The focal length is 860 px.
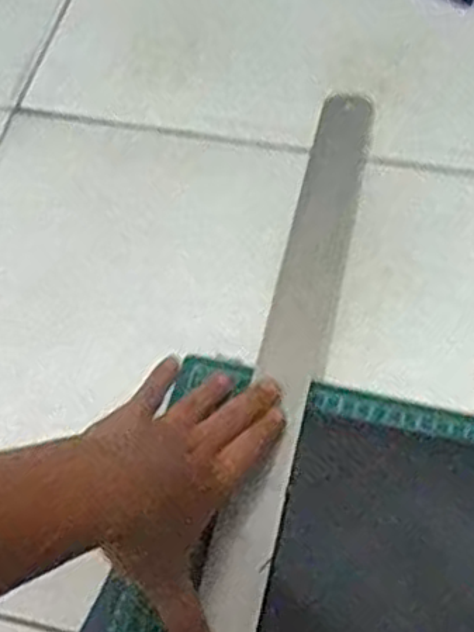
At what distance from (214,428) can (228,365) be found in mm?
72

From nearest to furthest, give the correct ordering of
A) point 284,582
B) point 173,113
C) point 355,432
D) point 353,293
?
point 284,582
point 355,432
point 353,293
point 173,113

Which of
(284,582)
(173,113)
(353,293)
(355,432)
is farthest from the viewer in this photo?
(173,113)

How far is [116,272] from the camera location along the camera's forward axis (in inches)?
25.10

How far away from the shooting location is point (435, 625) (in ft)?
1.52

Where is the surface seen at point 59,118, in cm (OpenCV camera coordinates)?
(-14.7, -16.2, 71.2)

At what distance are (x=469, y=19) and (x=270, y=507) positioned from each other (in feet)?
1.59

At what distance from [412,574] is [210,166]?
0.35m

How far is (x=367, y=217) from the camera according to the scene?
2.105 feet

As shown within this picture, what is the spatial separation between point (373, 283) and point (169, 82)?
0.831ft

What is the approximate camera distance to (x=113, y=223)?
664 millimetres

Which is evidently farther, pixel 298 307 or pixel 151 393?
pixel 298 307

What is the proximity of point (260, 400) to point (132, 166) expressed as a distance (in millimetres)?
248

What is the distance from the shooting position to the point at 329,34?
75.0 cm

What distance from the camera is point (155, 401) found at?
51.3cm

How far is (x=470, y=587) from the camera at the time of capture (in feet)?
1.56

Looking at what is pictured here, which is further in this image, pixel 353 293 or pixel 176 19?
pixel 176 19

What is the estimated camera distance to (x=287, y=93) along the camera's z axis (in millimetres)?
710

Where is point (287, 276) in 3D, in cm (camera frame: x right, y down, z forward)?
(3.5, -2.7, 61.0)

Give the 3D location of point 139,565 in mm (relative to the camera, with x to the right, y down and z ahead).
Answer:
(-57, 145, 489)

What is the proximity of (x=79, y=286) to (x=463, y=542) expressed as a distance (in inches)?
12.74

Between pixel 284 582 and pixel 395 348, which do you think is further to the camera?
pixel 395 348

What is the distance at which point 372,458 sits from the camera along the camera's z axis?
531 mm
